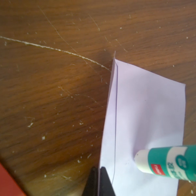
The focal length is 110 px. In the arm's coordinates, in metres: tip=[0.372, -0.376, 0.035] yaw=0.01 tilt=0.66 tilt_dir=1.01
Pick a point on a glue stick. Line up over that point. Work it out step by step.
Glue stick: pixel (177, 162)
Spot straight below the gripper: (92, 163)
Error right in the image: about 0.046 m
Error up in the image: about 0.012 m
Image right, in the arm's axes = (cos(yaw), sin(yaw)) = (cos(0.01), sin(0.01)) = (1.000, 0.010)
Image up, in the arm's axes = (-sin(yaw), cos(yaw)) = (-0.010, 1.000)
Move = error right * image right + error up * image up = 0.046 * (1.000, 0.010) + 0.012 * (-0.010, 1.000) = (0.046, 0.012) m
Goal = tip + move = (0.372, -0.376) + (0.046, 0.012) = (0.418, -0.364) m
Length of the move = sqrt(0.046^2 + 0.012^2) = 0.048 m
Lined up before the move (within 0.02 m)? 0.048 >= 0.02, so no
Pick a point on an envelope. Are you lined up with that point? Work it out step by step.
Envelope: pixel (143, 110)
Spot straight below the gripper: (92, 163)
Error right in the image: about 0.057 m
Error up in the image: about 0.047 m
Image right, in the arm's axes = (cos(yaw), sin(yaw)) = (cos(0.01), sin(0.01)) = (1.000, 0.010)
Image up, in the arm's axes = (-sin(yaw), cos(yaw)) = (-0.010, 1.000)
Move = error right * image right + error up * image up = 0.057 * (1.000, 0.010) + 0.047 * (-0.010, 1.000) = (0.057, 0.048) m
Goal = tip + move = (0.372, -0.376) + (0.057, 0.048) = (0.429, -0.328) m
Length of the move = sqrt(0.057^2 + 0.048^2) = 0.075 m
Lined up (within 0.02 m)? 0.075 >= 0.02, so no
